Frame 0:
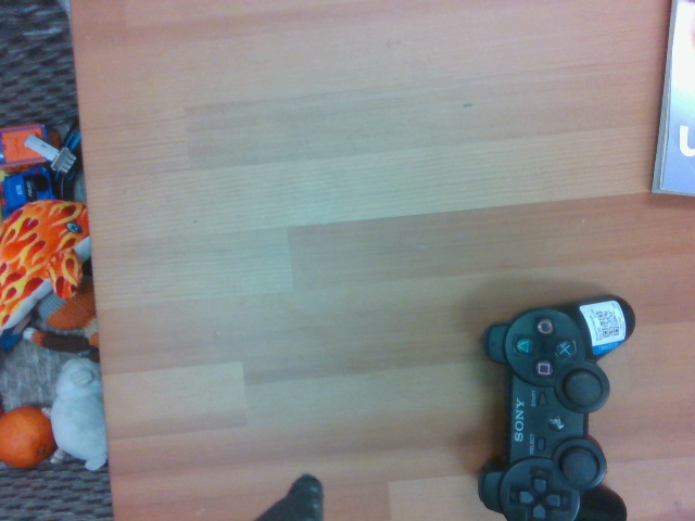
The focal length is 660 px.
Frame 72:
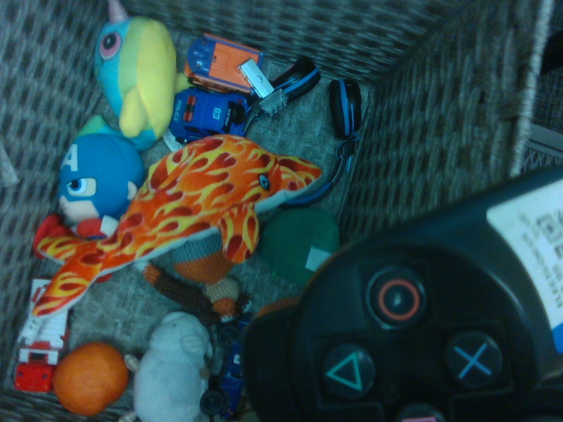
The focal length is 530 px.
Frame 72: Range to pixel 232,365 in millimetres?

around 521 mm

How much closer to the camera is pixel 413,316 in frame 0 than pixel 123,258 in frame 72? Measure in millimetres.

63 mm

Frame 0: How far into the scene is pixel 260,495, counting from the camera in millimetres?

around 415 mm

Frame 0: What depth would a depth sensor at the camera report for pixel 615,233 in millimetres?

around 411 mm

